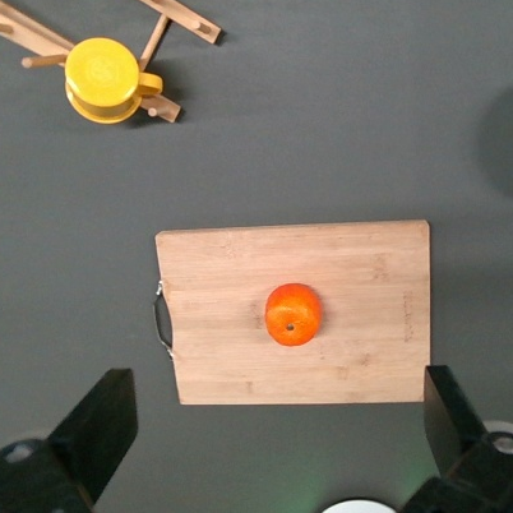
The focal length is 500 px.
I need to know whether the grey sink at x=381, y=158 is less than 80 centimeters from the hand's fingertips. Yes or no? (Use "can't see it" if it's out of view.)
can't see it

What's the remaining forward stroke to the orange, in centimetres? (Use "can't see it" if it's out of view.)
38.6 centimeters

